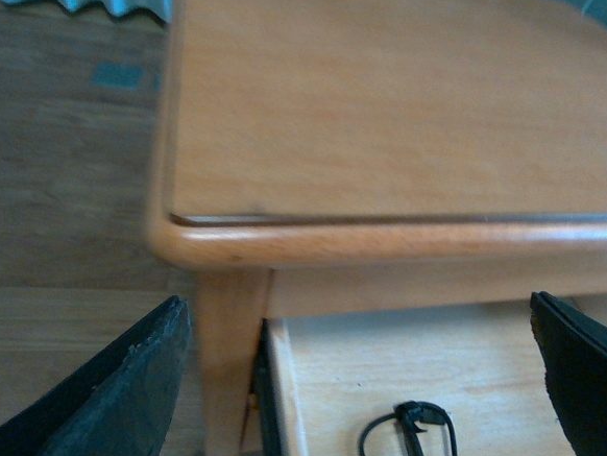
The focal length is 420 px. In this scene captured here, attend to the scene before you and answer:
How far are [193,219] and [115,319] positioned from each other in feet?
1.993

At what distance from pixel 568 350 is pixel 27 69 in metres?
1.413

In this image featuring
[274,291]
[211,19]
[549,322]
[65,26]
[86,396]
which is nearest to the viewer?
[86,396]

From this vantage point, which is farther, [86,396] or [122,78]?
[122,78]

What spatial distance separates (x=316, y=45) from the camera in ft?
1.042

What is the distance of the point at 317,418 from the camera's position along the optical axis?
12.99 inches

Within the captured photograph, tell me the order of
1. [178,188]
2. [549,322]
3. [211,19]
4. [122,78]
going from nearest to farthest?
1. [549,322]
2. [178,188]
3. [211,19]
4. [122,78]

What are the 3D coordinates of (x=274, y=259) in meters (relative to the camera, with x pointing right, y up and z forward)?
(-0.013, -0.014, 0.184)

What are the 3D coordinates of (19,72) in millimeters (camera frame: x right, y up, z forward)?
(-766, 419, 1132)

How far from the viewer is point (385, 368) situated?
1.201 ft

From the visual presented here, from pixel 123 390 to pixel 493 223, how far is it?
7.41 inches

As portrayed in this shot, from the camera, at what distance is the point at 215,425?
37.8cm

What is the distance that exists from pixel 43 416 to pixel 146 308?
2.320 feet

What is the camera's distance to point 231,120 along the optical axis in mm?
228

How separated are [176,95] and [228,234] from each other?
10.9 centimetres

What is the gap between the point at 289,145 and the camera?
8.70 inches

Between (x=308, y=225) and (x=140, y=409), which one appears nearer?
(x=140, y=409)

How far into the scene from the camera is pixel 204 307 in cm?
22.1

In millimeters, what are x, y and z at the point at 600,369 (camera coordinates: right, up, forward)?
(56, -27, 76)

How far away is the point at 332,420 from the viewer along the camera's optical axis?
33.1 centimetres

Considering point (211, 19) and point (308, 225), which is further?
point (211, 19)

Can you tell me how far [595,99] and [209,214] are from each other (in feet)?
1.098

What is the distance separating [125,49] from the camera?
4.369 ft
